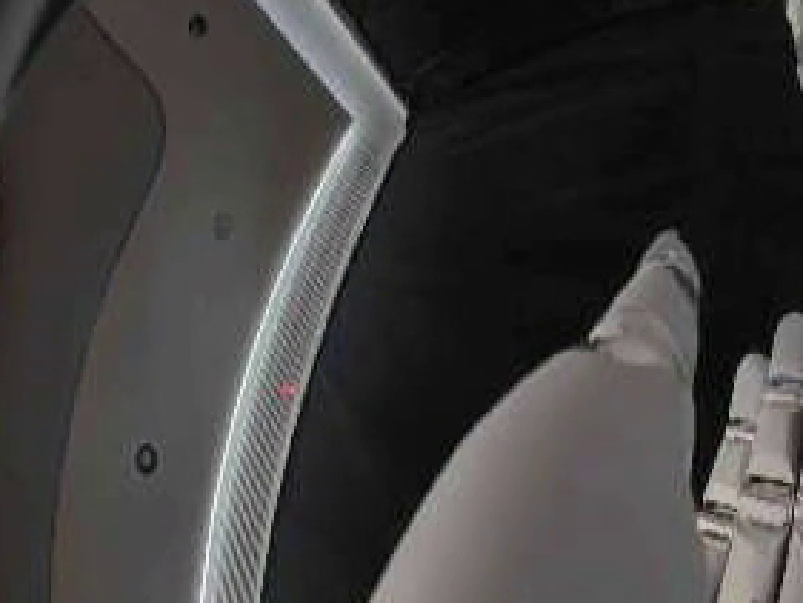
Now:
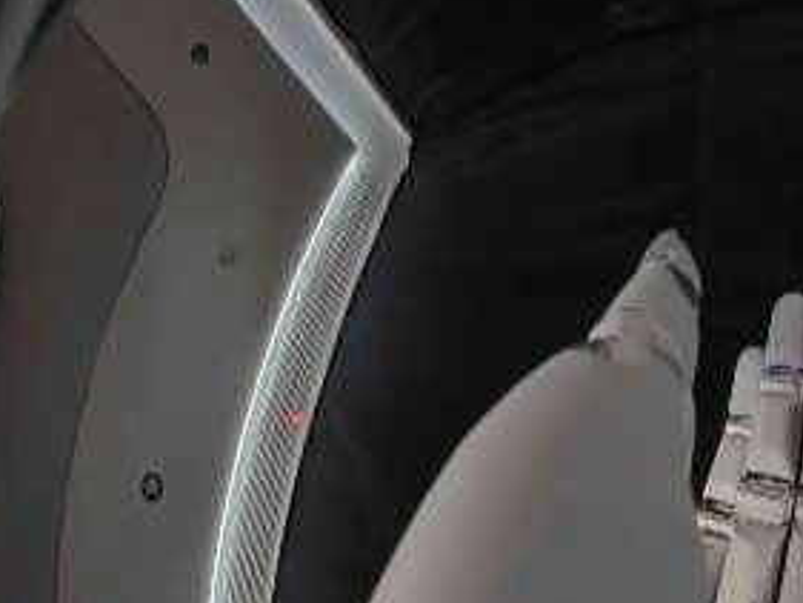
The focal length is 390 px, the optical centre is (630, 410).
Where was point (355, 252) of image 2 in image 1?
[351, 225]
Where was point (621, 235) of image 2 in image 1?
[616, 216]
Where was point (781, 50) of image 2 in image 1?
[780, 39]
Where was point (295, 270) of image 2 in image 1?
[291, 242]
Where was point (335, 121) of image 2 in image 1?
[332, 93]
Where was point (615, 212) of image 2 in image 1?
[610, 193]
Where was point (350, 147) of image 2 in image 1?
[346, 119]
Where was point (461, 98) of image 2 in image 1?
[459, 73]
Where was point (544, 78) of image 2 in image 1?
[543, 56]
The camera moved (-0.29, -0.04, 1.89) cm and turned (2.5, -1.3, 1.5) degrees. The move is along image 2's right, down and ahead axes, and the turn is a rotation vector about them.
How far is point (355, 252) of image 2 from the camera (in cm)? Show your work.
Match in image 1: (351, 225)
Lens distortion: too large to triangulate
Estimated depth ≈ 130.2 cm
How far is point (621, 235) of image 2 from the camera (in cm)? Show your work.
Match in image 1: (616, 216)
Lens distortion: too large to triangulate
Estimated depth ≈ 84.8 cm
